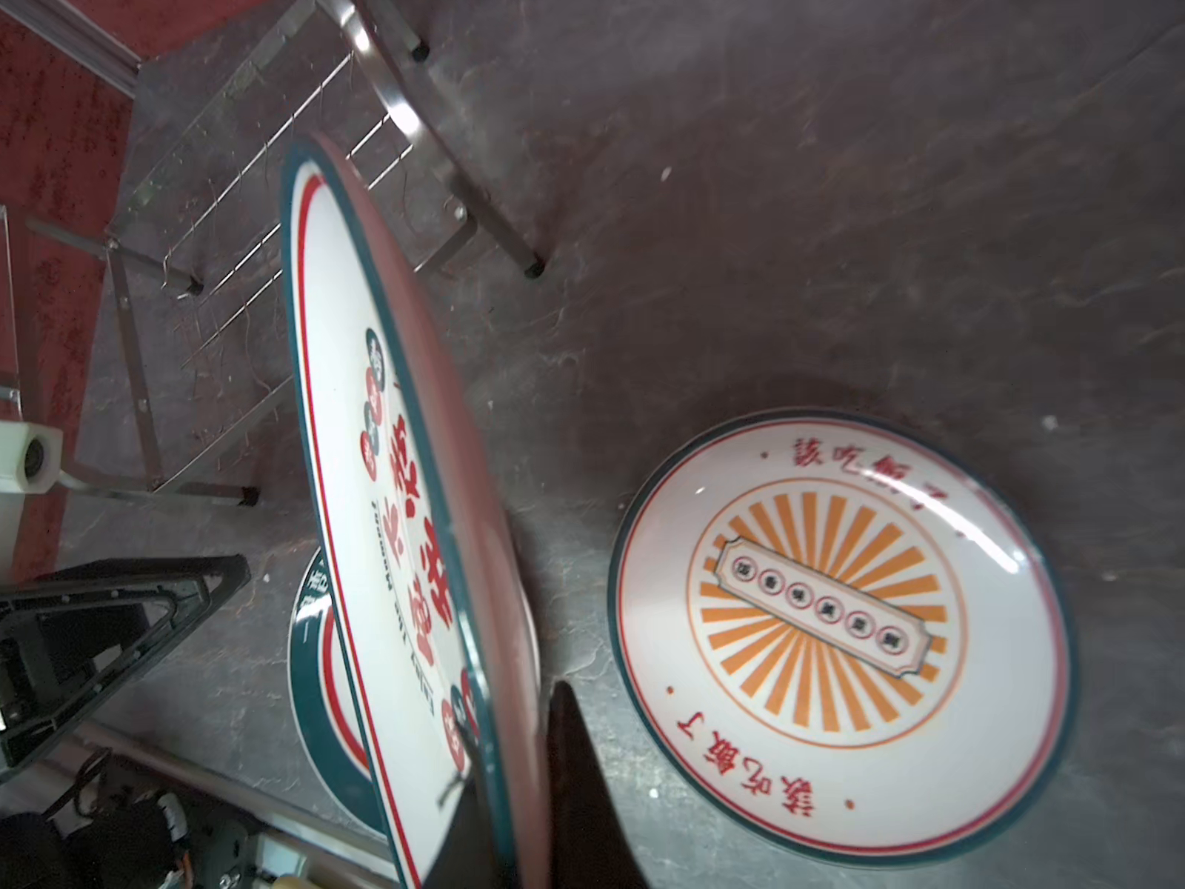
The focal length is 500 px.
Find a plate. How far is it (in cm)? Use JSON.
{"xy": [838, 618], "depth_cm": 23.0}
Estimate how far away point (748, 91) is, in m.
0.309
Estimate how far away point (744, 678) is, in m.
0.243
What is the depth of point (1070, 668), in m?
0.189
